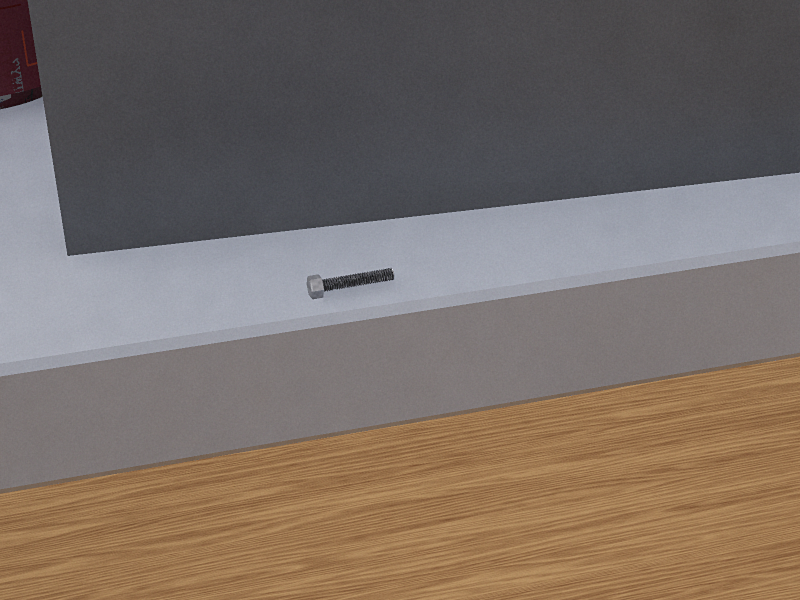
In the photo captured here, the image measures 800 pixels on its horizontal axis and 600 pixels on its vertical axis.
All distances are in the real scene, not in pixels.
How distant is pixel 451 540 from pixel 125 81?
1.173 meters

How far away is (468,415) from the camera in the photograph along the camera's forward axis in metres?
1.751

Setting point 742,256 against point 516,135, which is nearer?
point 742,256

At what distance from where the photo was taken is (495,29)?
0.361 metres

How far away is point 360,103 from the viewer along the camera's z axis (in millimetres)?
362

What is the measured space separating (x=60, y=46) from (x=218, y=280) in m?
0.068

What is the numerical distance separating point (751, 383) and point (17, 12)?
1403 mm

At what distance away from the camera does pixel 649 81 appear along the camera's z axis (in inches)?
14.66

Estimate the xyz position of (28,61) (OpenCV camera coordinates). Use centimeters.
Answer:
(-13.5, -8.6, 52.5)

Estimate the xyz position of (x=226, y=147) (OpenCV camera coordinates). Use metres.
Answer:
(-0.043, -0.038, 0.360)

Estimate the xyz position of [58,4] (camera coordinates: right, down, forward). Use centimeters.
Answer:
(-8.1, -7.0, 34.1)

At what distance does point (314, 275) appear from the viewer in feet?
1.059

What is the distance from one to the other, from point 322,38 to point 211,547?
1.199 m

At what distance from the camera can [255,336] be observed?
309 mm

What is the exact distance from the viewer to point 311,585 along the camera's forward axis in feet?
4.646

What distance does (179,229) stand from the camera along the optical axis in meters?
0.365

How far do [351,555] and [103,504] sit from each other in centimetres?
31.2

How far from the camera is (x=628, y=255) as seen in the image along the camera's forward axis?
0.336m

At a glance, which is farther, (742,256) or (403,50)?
(403,50)

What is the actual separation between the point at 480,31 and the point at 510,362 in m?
0.088
